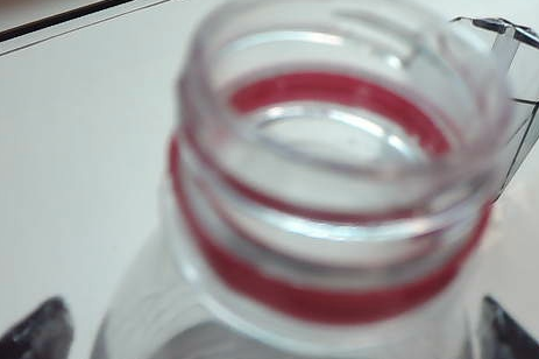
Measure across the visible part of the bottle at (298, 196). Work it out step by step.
Actual size: about 20.0 cm
Endpoints: (166, 177), (485, 224)
Apparent size = sqrt((485 - 166)^2 + (224 - 177)^2) = 322 px
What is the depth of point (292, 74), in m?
0.424
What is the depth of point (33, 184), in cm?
31.0
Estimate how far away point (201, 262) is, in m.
0.288
